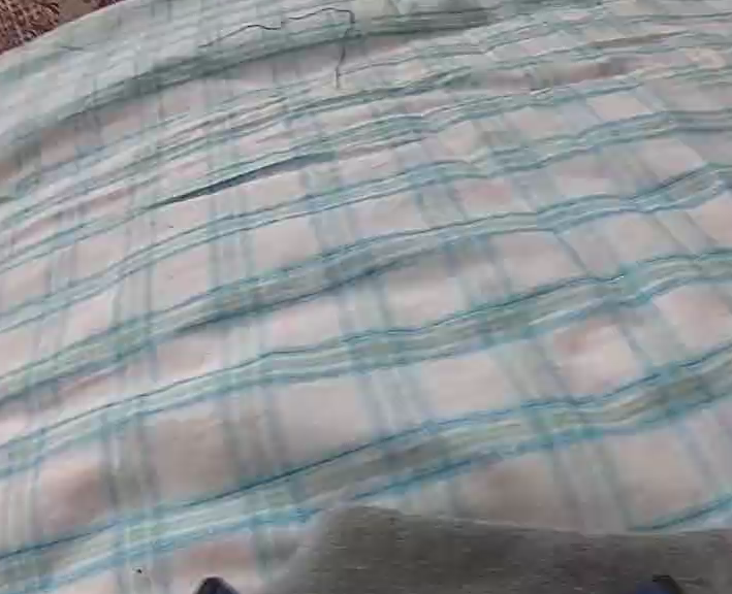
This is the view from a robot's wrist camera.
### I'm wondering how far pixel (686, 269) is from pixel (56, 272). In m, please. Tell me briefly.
The distance from pixel (56, 272) to pixel (686, 269) is 0.205 meters.

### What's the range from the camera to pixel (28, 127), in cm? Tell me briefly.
Measured from the camera, pixel (28, 127) is 29.0 centimeters away.

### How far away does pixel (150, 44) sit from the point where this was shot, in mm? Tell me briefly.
From where the picture was taken, pixel (150, 44) is about 326 millimeters away.

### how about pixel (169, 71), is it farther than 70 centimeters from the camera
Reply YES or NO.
NO.

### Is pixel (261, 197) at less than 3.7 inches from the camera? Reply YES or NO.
NO.

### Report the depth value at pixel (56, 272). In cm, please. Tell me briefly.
Looking through the camera, pixel (56, 272) is about 21.3 centimeters away.

